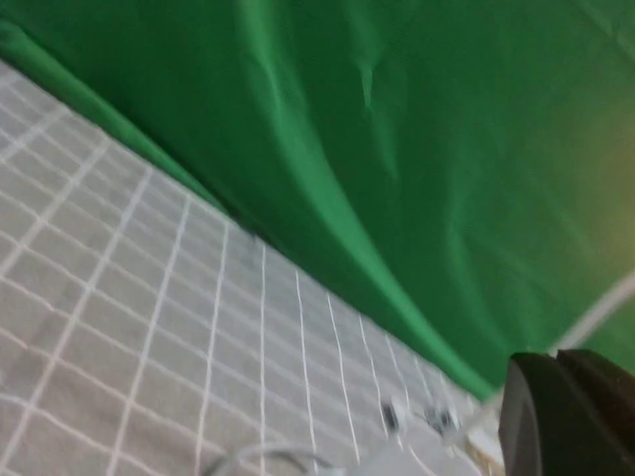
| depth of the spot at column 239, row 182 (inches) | 24.5 |
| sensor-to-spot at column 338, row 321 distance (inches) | 25.3 |
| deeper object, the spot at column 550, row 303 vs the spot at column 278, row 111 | spot at column 550, row 303 |
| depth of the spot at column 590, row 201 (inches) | 24.8 |
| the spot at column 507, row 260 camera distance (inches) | 26.5 |
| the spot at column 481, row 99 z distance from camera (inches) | 22.8 |
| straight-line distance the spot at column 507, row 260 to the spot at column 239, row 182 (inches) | 12.2 |
